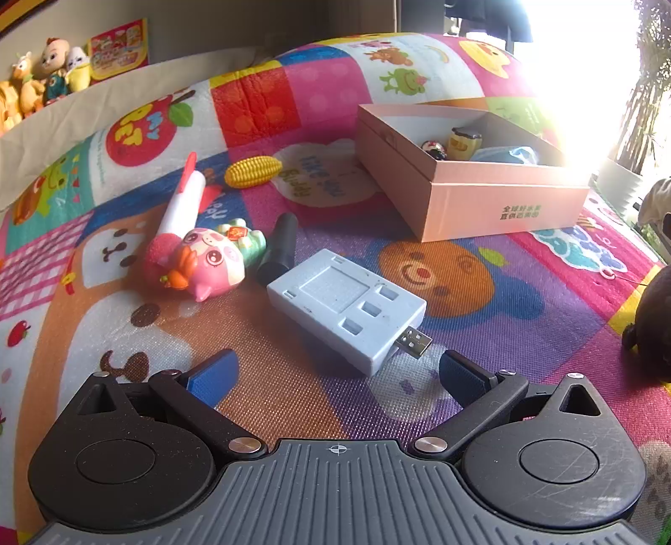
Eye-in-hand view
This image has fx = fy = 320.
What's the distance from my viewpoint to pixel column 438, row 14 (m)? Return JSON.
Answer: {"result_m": 0.750}
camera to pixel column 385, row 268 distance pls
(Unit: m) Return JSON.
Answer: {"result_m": 0.214}
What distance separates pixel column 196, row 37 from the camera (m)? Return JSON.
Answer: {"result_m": 0.817}
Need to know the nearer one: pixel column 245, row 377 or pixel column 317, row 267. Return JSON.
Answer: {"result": "pixel column 245, row 377"}
